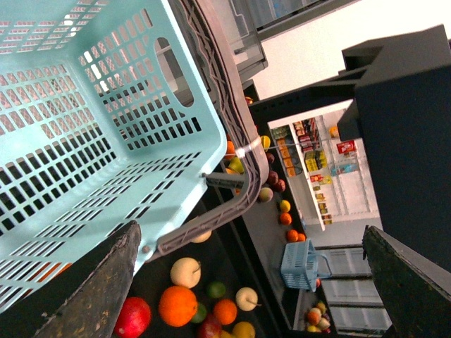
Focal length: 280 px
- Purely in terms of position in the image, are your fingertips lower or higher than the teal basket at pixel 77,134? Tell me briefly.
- The fingertips are lower in the image.
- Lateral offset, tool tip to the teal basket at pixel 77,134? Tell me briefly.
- Just about 9.4 inches left.
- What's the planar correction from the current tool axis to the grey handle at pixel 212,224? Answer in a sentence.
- Shift 0.8 inches left and 3.9 inches down.
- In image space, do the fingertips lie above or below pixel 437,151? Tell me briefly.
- The fingertips appear below pixel 437,151 in the shot.
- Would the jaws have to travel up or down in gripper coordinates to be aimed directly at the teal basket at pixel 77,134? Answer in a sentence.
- It's down.
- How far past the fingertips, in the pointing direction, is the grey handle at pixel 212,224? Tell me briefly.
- 4.7 inches from the fingertips.
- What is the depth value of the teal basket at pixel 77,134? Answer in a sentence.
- It's 17.2 inches away.
